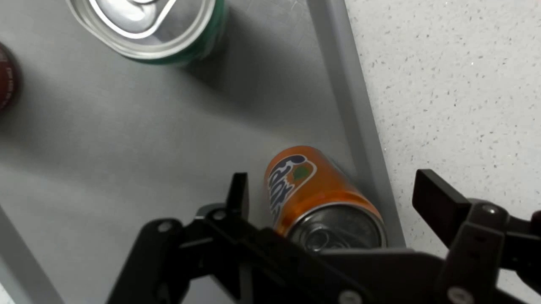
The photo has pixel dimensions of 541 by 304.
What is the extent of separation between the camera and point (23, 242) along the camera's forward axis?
241 mm

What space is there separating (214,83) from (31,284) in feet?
0.703

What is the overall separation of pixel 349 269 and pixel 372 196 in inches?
6.82

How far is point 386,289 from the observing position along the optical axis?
7.9 centimetres

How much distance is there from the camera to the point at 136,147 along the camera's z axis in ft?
0.755

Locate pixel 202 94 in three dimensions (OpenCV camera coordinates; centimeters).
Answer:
(-5.2, -3.9, 22.4)

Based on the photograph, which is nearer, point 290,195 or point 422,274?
point 422,274

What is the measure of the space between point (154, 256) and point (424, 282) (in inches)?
2.97

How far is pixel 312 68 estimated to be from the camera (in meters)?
0.226

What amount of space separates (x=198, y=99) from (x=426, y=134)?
0.597 ft

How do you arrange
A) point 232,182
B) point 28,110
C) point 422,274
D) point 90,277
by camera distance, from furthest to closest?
point 90,277 > point 28,110 > point 232,182 > point 422,274

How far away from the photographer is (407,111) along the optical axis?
0.243 m

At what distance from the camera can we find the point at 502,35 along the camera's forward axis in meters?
0.234

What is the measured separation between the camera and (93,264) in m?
0.252

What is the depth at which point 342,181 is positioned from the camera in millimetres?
166

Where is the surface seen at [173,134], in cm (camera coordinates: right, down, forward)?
(-7.4, -1.0, 23.0)

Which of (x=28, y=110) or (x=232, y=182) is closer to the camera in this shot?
(x=232, y=182)

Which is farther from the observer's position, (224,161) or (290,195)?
(224,161)

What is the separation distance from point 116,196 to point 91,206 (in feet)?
0.068

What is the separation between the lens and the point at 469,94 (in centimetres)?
24.4

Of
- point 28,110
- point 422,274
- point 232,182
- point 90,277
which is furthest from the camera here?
point 90,277

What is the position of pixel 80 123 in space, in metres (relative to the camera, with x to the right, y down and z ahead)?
(-0.139, -0.018, 0.222)

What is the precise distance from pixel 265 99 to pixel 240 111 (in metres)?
0.021
